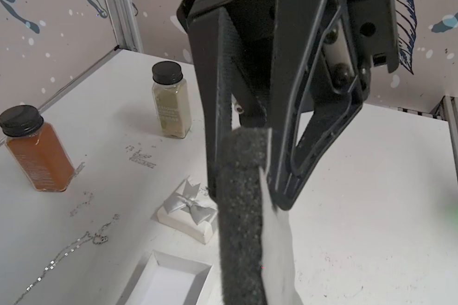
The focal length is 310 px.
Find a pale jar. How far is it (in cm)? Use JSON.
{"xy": [171, 100], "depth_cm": 47.2}
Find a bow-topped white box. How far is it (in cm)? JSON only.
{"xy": [186, 209], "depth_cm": 40.5}
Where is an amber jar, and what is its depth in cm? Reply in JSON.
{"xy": [36, 149], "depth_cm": 38.2}
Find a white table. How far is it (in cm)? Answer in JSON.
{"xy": [376, 211], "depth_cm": 44.8}
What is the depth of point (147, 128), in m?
0.537
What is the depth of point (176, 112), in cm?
48.6
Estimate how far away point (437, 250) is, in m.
0.412
